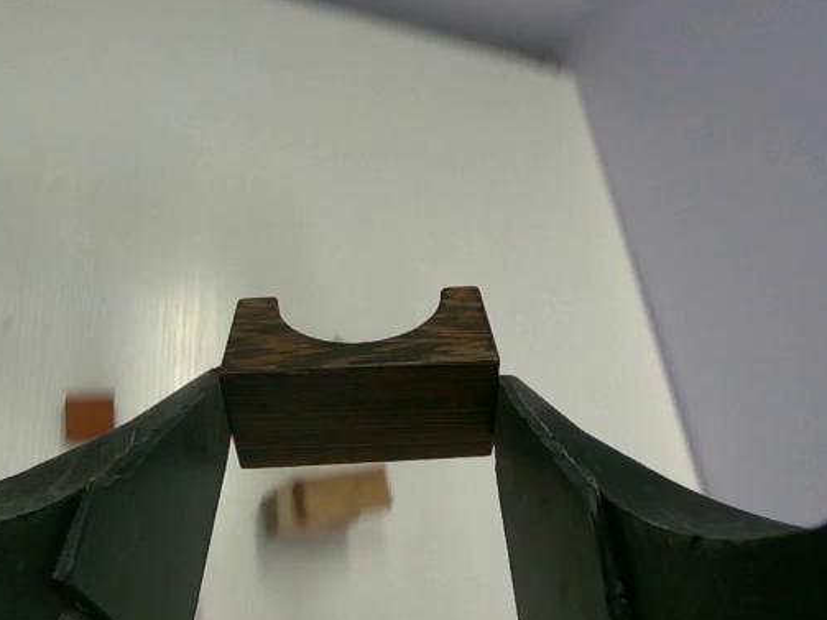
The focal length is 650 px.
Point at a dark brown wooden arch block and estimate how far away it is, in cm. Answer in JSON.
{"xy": [413, 393], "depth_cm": 14.0}
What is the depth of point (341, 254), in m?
0.598
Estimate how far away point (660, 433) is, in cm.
66.2
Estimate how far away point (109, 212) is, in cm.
52.1
